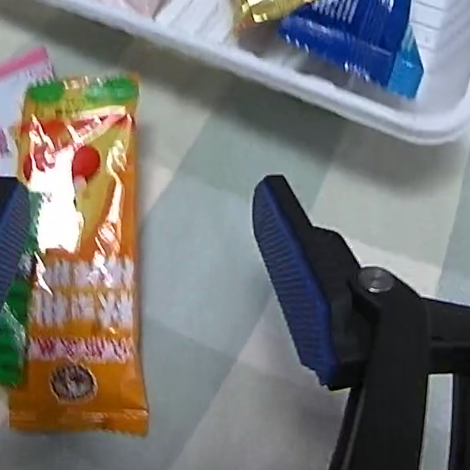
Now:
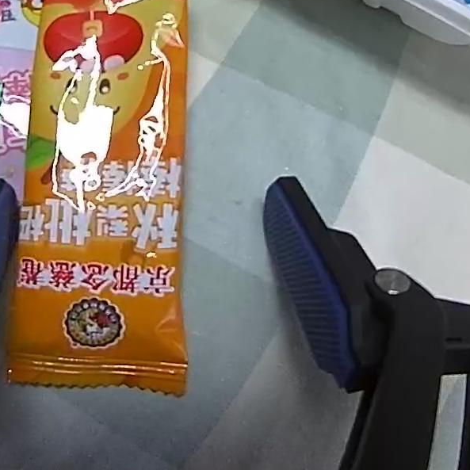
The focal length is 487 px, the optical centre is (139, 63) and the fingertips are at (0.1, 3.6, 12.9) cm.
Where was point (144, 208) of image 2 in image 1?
[106, 296]
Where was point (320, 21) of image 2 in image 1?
[263, 122]
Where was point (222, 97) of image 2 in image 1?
[176, 201]
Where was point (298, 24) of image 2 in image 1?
[243, 128]
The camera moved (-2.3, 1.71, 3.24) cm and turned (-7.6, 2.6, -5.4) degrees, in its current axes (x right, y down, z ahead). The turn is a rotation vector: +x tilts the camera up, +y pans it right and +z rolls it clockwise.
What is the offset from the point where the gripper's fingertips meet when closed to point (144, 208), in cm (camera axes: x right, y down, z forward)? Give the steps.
Same point in image 1: (106, 296)
Lens distortion: significant, but it mostly cancels in the depth
With the camera's turn undone = (106, 296) rotated by (7.6, -2.6, 5.4) degrees = (68, 217)
Shift in x = 68 − 144 = -76 px
Pixels from centre = 68 − 139 = -71 px
Depth = (focal length × move right − pixels from centre × move ahead) ÷ shift = (487 × (-2.3) − (-71) × 3.24) ÷ (-76) = (-1120.1 − (-230.04)) ÷ (-76) = -890.06 ÷ (-76) = 11.7 cm
Right of the camera = (x − centre x) × depth ÷ focal length = (144 − 139) × 11.7 ÷ 487 = 0.1 cm
Down from the camera = (y − centre y) × depth ÷ focal length = (208 − 63) × 11.7 ÷ 487 = 3.5 cm
From the fingertips = (right, down, depth) − fingertips = (0.1, 3.5, 11.7) − (0.1, 3.6, 12.9) = (0.0, -0.1, -1.2) cm
Between the fingers? yes
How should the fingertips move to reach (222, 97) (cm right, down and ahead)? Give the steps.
Same point in image 1: (176, 201)
Lens distortion: small
With the camera's turn undone = (176, 201) rotated by (7.6, -2.6, 5.4) degrees = (143, 135)
Shift in x = 143 − 222 = -79 px
Pixels from centre = 143 − 139 = 4 px
Depth = (focal length × move right − pixels from centre × move ahead) ÷ shift = (487 × (-2.3) − 4 × 3.24) ÷ (-79) = (-1120.1 − 12.96) ÷ (-79) = -1133.06 ÷ (-79) = 14.3 cm
Right of the camera = (x − centre x) × depth ÷ focal length = (222 − 139) × 14.3 ÷ 487 = 2.4 cm
Down from the camera = (y − centre y) × depth ÷ focal length = (97 − 63) × 14.3 ÷ 487 = 1.0 cm
From the fingertips = (right, down, depth) − fingertips = (2.4, 1.0, 14.3) − (0.1, 3.6, 12.9) = (2.3, -2.6, 1.4) cm
Between the fingers? no
